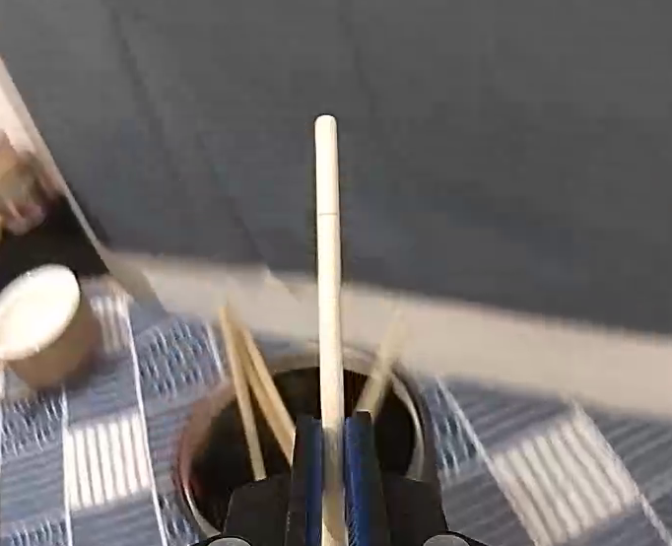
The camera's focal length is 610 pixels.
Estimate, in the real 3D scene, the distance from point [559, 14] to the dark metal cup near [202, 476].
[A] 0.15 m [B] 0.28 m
[B]
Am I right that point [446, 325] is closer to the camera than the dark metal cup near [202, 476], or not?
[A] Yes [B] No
[B]
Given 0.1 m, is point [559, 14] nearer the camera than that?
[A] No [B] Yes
[A]
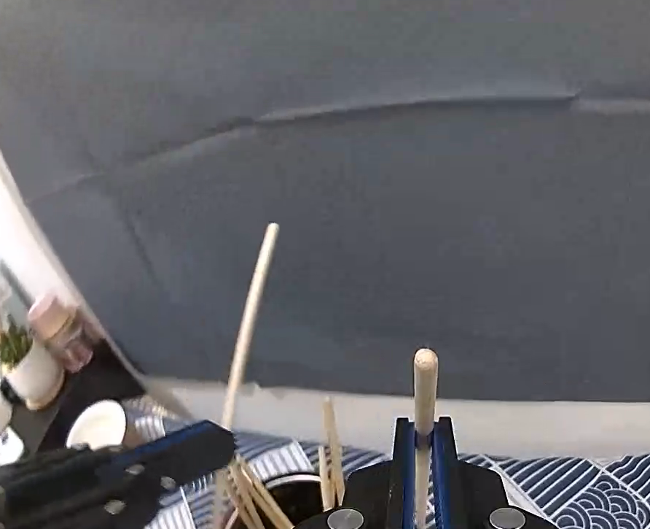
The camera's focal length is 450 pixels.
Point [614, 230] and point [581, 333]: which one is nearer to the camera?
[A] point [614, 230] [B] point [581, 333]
[A]
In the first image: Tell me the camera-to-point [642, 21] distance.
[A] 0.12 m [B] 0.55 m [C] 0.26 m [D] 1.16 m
[C]
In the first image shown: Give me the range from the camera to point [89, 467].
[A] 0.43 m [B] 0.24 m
[A]
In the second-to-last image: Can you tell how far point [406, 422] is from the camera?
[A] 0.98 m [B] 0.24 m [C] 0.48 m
[B]
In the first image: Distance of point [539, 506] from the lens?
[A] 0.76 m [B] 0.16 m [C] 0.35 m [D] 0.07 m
[C]
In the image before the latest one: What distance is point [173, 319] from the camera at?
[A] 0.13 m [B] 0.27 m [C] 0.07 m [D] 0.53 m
[D]
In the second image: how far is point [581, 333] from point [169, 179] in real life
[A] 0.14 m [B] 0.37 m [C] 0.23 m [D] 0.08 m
[B]
